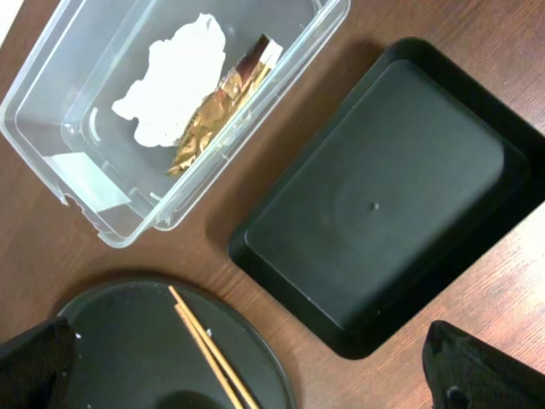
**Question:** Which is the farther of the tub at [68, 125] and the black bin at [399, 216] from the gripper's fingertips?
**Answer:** The tub

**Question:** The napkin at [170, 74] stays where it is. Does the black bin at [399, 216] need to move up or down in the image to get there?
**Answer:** Up

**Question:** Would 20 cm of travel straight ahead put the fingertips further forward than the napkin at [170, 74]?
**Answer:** No

